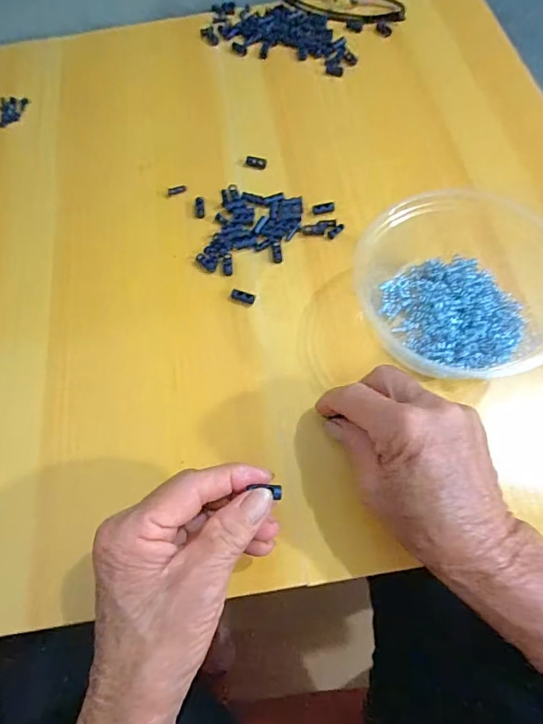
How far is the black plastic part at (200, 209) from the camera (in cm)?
39.1
